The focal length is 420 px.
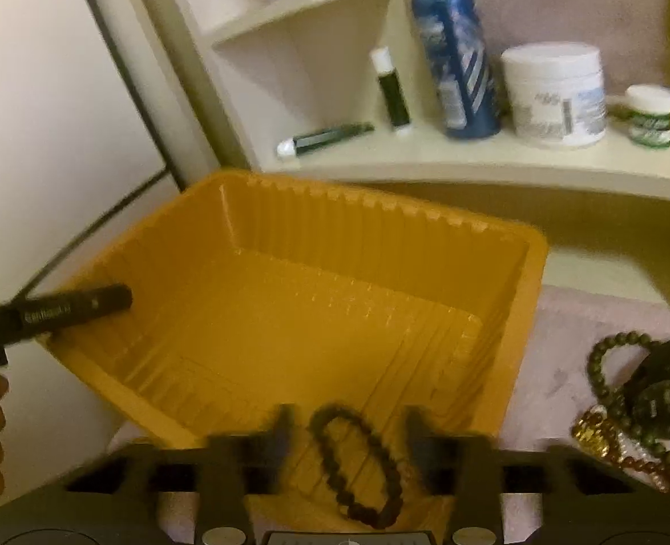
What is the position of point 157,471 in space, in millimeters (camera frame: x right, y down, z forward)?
(-35, 38, 72)

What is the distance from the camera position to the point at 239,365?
10.44 inches

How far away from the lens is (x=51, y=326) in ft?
0.613

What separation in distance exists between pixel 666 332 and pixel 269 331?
26.0 centimetres

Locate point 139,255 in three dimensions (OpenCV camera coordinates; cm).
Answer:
(-13.9, -1.4, 28.4)

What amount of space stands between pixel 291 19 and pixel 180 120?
191 millimetres

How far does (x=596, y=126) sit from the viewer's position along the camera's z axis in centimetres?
21.2

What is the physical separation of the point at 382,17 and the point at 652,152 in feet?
0.740

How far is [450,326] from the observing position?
27.1cm

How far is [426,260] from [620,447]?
0.168m

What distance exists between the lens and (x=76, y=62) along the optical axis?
1.272ft

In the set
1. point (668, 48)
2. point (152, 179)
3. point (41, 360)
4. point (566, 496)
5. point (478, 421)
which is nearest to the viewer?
point (566, 496)

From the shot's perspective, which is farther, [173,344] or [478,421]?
[173,344]

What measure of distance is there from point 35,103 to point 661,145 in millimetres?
557

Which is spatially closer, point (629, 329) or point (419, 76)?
point (629, 329)

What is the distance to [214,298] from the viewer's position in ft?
1.025

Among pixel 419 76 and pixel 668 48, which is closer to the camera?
pixel 668 48

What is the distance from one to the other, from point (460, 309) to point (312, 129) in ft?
0.746

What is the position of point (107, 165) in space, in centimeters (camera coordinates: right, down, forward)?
(-26.6, -13.0, 44.4)

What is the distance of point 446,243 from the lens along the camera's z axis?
267 mm

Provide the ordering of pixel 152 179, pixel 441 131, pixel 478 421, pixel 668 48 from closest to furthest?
pixel 478 421 < pixel 668 48 < pixel 441 131 < pixel 152 179

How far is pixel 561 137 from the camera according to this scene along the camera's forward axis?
0.219 metres

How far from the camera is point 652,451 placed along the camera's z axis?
153mm
